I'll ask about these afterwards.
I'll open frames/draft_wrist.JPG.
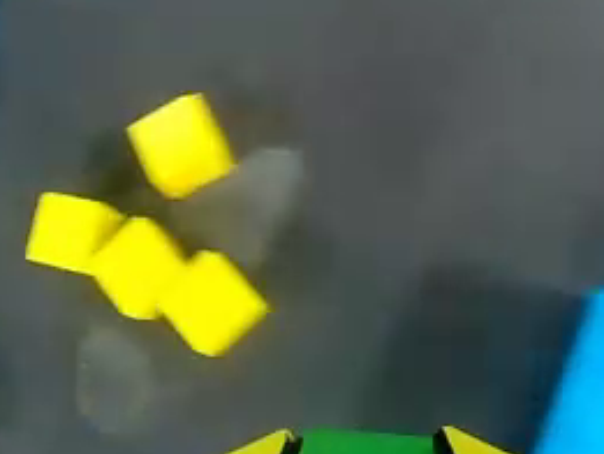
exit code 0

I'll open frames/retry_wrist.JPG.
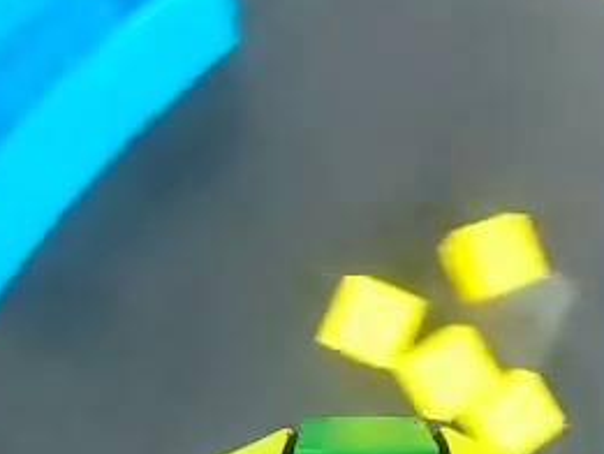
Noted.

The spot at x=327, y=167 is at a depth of 0.24 meters.
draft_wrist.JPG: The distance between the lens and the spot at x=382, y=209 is 0.22 meters.
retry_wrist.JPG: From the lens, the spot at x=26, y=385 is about 0.22 meters away.
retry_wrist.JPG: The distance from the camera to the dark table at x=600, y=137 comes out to 0.24 meters.
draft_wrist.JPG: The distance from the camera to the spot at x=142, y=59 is 0.24 meters.
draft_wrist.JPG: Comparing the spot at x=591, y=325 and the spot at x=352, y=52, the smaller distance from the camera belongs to the spot at x=591, y=325.
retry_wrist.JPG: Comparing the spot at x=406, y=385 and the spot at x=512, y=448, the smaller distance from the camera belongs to the spot at x=512, y=448.
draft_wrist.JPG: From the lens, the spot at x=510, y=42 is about 0.23 meters away.
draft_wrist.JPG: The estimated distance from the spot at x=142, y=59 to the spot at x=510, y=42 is 0.19 meters.
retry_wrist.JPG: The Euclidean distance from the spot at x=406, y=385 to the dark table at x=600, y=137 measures 0.17 meters.
